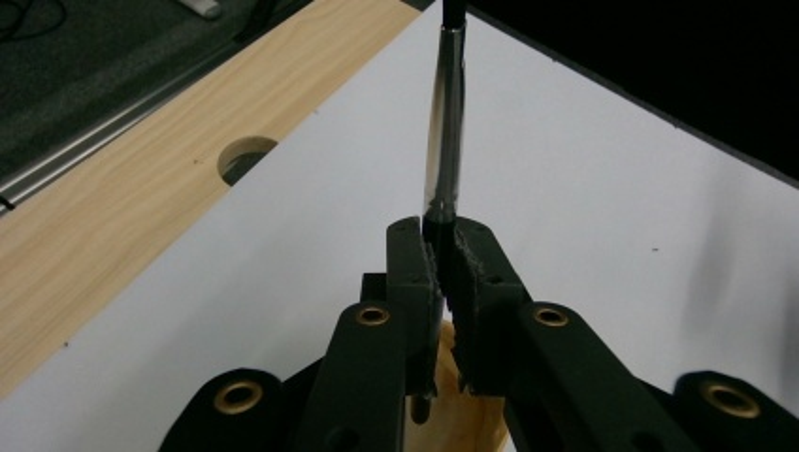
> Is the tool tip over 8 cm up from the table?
Yep.
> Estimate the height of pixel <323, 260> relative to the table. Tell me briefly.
Its height is 0.0 cm.
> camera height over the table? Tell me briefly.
The camera is at 22.7 cm.
